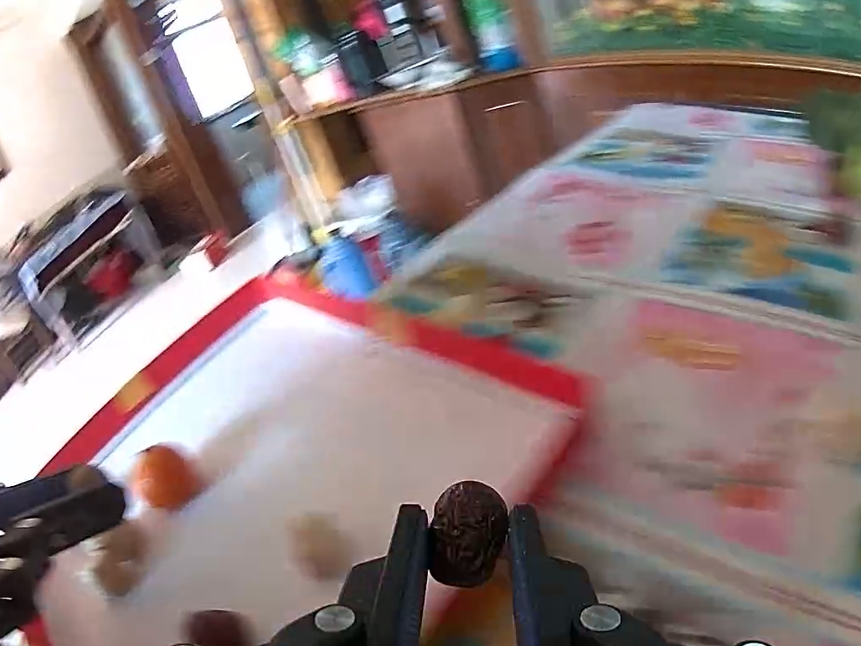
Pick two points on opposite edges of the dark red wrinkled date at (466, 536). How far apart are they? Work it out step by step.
Real size ~ 2.6 cm
Edges: (456, 588), (479, 481)
Size in the image = sqrt((479 - 456)**2 + (588 - 481)**2) = 109 px
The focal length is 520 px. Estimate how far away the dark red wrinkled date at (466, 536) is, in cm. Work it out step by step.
Depth = focal length * real size / size in the image = 520 * 2.6 / 109 = 12.4 cm
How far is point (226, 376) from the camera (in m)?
0.313
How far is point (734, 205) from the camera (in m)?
0.340
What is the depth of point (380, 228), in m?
1.644
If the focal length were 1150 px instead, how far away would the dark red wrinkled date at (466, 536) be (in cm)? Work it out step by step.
Depth = focal length * real size / size in the image = 1150 * 2.6 / 109 = 27.4 cm
